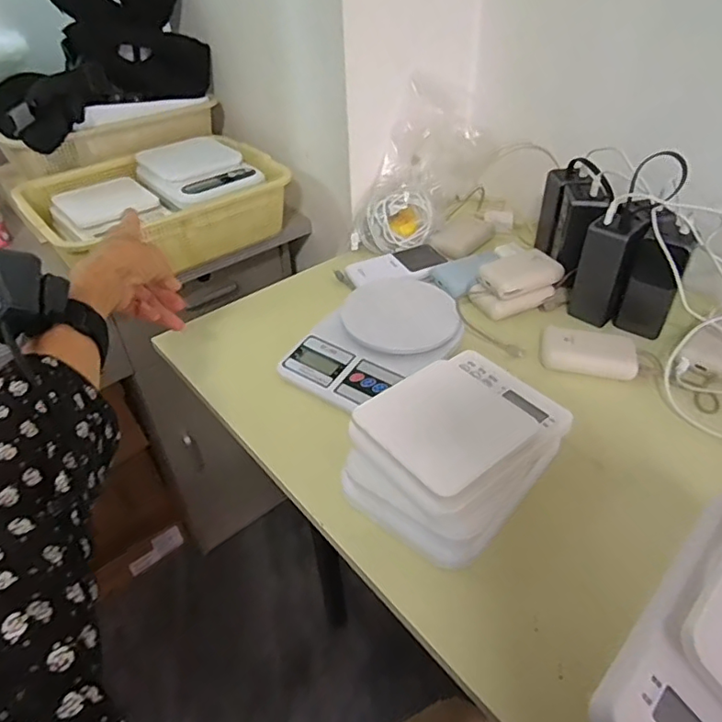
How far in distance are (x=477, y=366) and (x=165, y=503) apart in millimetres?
973

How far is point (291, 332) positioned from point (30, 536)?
1.555ft

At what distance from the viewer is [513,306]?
0.686 metres

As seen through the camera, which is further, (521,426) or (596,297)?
(596,297)

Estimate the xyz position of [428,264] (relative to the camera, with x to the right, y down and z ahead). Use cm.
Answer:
(10.0, -14.3, 80.7)

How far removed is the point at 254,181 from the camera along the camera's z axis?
0.851m

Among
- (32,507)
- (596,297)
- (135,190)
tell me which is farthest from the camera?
(135,190)

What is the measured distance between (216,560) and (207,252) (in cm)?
75.2

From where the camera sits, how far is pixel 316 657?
3.722ft

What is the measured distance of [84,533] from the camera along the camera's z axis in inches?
11.43

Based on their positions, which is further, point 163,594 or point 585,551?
point 163,594

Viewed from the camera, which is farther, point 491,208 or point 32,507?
point 491,208

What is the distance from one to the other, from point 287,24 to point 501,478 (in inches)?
27.04

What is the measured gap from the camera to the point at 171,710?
108.7 cm

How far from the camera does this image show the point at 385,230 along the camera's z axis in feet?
2.701

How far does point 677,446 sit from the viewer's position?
540mm

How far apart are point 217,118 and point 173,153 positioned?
0.585ft

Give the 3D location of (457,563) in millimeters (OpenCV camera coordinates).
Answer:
(78, 162, 449)

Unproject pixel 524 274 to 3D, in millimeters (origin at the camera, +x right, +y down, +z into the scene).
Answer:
(203, -108, 680)

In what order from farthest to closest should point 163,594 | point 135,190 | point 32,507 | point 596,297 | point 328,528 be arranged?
point 163,594, point 135,190, point 596,297, point 328,528, point 32,507

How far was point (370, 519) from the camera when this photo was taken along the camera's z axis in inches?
19.48

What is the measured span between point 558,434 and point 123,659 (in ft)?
3.532

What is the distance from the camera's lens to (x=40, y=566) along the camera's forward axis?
0.822 feet
